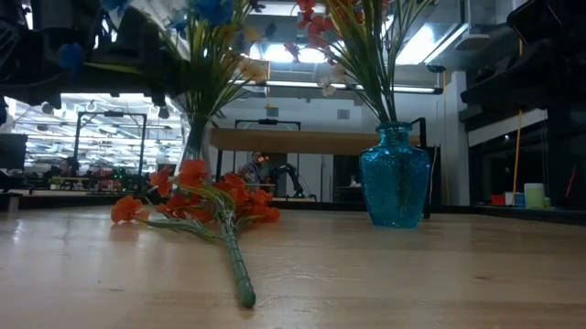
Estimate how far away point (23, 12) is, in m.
0.406
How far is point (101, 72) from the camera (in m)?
0.374
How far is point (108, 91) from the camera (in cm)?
39.6
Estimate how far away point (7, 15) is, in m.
0.376
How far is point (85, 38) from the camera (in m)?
0.396
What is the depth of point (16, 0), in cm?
39.9
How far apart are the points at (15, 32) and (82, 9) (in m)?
0.078
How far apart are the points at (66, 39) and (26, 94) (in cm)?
8.6
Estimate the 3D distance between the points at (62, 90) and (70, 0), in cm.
11.2
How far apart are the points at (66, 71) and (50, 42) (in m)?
0.050
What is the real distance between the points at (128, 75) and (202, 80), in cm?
9.5
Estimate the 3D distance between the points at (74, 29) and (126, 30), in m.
0.061
